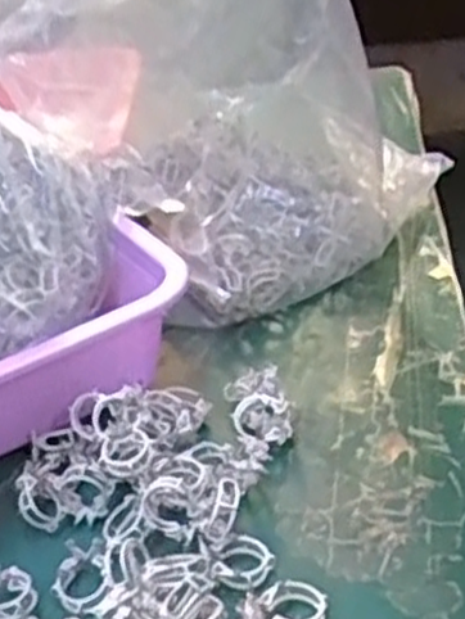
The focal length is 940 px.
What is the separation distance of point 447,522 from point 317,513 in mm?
58

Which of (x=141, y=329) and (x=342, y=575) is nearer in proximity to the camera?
(x=342, y=575)

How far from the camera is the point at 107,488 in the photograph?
43.0cm

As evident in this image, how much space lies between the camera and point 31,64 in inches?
22.52

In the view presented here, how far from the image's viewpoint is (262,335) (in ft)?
1.81

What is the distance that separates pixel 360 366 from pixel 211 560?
16.1cm

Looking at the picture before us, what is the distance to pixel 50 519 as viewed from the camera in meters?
0.43

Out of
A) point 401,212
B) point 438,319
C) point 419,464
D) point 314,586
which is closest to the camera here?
point 314,586

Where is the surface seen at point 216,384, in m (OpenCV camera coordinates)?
(-0.009, 0.042, 0.517)

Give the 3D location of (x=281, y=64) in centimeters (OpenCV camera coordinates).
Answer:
(3.0, -14.8, 59.5)

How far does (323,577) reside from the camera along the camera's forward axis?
39.7 cm

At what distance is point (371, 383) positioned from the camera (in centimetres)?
50.4

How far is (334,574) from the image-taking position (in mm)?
398

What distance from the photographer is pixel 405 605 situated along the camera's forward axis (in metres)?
0.38

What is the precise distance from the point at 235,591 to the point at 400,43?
1818 mm

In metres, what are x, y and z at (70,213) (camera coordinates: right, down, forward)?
(-0.085, -0.050, 0.495)

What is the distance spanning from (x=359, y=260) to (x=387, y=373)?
10.1cm

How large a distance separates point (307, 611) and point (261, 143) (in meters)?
0.38

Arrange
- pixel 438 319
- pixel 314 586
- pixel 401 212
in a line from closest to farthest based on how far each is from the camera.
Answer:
pixel 314 586 < pixel 438 319 < pixel 401 212

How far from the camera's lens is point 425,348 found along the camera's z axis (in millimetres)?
525

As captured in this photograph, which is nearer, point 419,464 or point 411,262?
point 419,464

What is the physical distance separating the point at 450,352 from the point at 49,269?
0.22 meters

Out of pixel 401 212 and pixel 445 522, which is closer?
pixel 445 522
